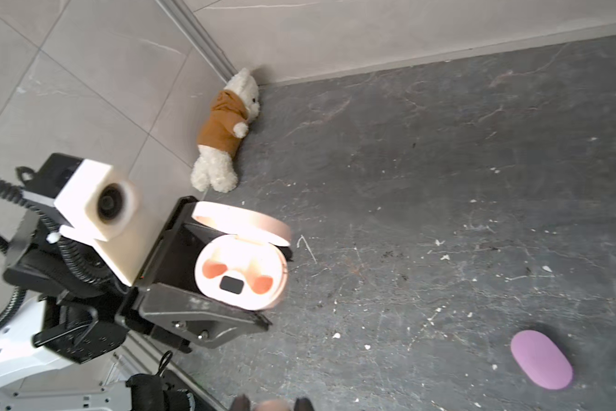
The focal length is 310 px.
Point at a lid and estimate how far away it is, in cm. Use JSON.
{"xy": [233, 220], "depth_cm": 17.1}
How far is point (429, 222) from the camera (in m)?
0.485
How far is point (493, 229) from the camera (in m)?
0.432
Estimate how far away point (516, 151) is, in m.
0.453
